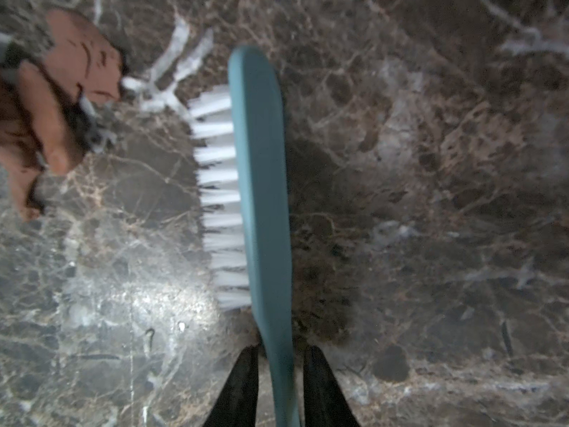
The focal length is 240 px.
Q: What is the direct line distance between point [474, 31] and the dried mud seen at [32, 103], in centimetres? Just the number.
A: 15.7
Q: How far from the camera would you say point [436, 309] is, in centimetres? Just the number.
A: 10.2
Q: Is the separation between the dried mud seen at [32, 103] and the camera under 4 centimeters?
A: nope
